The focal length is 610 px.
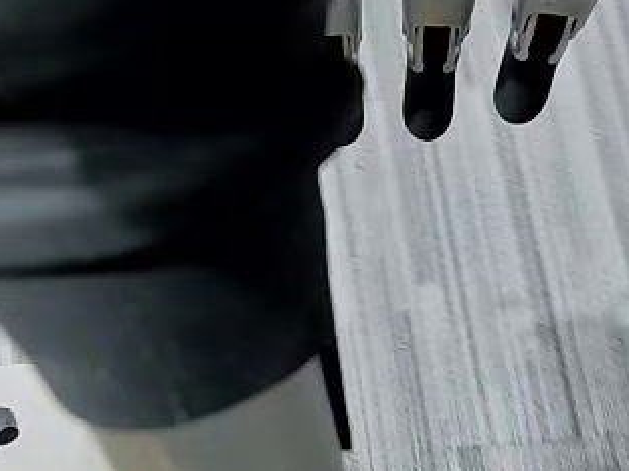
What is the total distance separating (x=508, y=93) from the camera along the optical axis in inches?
6.87

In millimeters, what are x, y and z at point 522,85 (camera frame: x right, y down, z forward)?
(58, -42, 166)

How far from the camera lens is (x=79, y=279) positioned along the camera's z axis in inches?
2.25

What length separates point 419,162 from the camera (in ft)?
2.265

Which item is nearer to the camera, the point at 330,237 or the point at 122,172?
the point at 122,172

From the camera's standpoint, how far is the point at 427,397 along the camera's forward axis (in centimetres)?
66.5

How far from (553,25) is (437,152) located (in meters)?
0.548

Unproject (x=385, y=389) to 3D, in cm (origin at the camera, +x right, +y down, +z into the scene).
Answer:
(8.1, 17.9, 70.4)

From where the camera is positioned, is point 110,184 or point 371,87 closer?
point 110,184

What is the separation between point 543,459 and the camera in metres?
0.579

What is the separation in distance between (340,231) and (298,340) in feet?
2.301

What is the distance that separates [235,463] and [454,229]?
61.1 cm

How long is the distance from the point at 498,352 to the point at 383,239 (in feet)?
0.626

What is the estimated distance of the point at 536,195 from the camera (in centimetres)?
59.8

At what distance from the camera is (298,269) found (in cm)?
6.2

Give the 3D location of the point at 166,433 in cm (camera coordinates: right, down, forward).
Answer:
(-1.5, 2.0, 6.4)

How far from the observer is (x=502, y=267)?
0.617 metres

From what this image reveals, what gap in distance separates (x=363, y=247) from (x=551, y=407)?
0.282 metres

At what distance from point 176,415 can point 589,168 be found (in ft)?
1.908

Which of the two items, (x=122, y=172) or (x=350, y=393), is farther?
(x=350, y=393)

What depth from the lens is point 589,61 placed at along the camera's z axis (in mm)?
575
